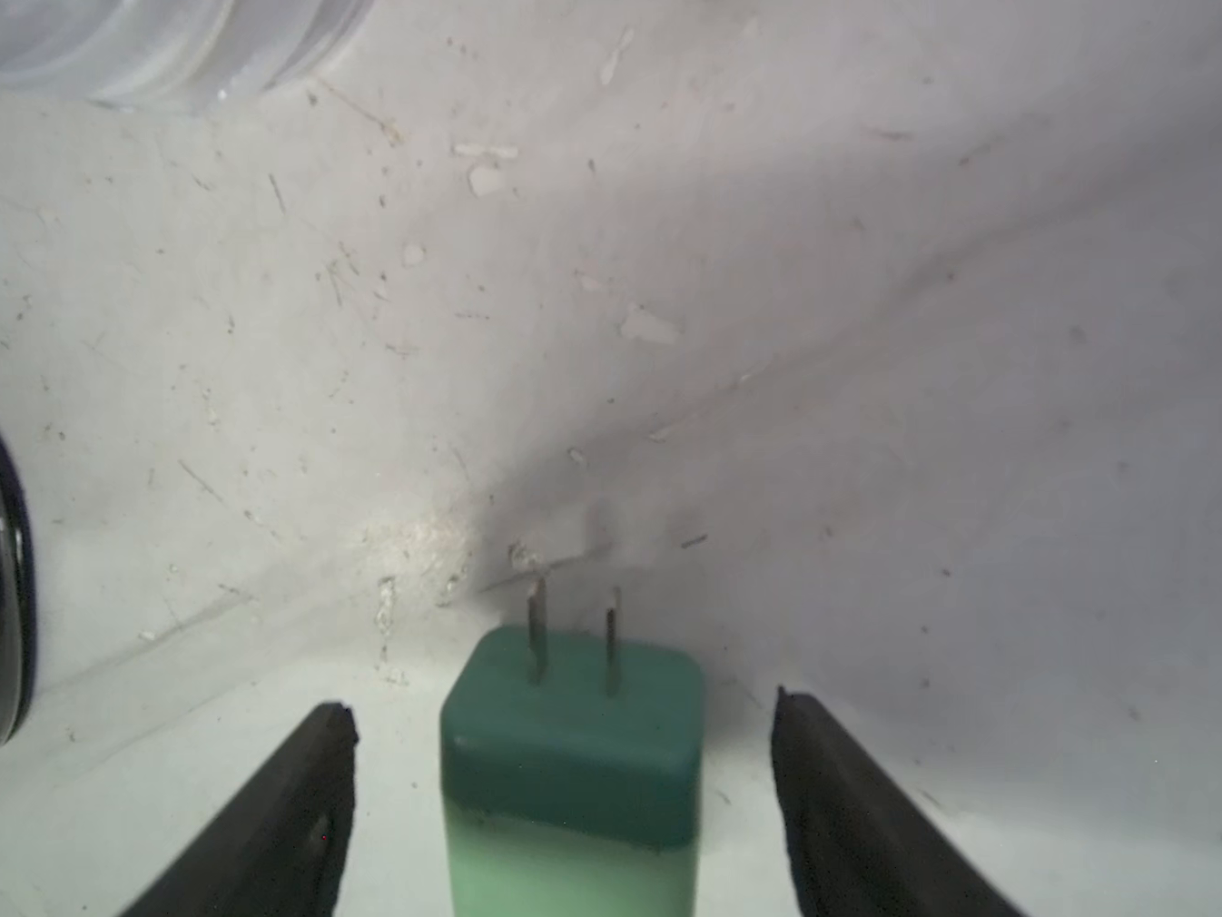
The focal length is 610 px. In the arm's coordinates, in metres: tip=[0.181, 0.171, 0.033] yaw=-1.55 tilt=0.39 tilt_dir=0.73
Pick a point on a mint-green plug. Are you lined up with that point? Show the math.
Mint-green plug: pixel (571, 795)
Spot straight below the gripper: (562, 732)
Error right in the image ≈ 0.003 m
Error up in the image ≈ -0.007 m
Image right, in the arm's axes = (cos(yaw), sin(yaw)) = (cos(-1.55), sin(-1.55)) = (0.021, -1.000)
Image up, in the arm's axes = (-sin(yaw), cos(yaw)) = (1.000, 0.021)
Move = error right × image right + error up × image up = 0.003 × (0.021, -1.000) + (-0.007) × (1.000, 0.021) = (-0.007, -0.003) m
Target = tip + move = (0.181, 0.171) + (-0.007, -0.003) = (0.174, 0.168) m
Distance to move = √((-0.007)² + (-0.003)²) = 0.008 m
Lined up (within 0.02 m)? 0.008 < 0.02, so yes
